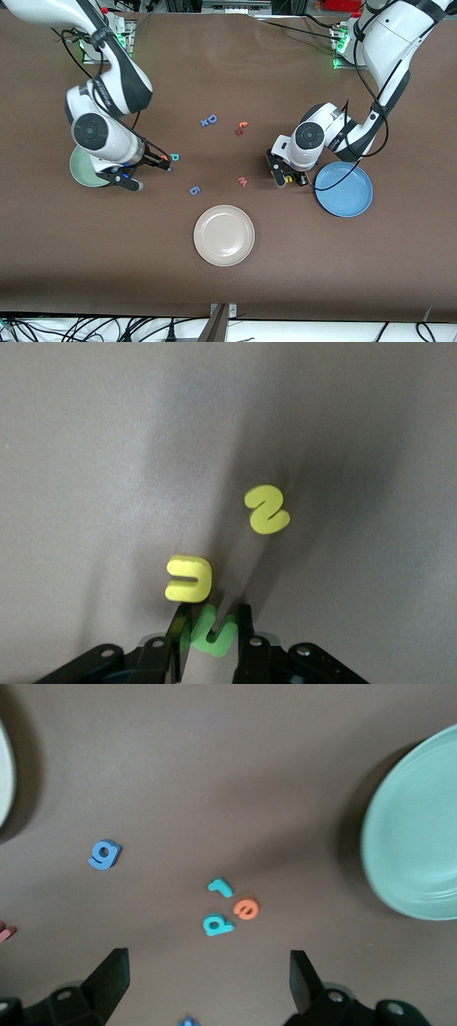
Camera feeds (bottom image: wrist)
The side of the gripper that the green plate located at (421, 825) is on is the right.
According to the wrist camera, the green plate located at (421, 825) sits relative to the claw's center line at 76 millimeters up.
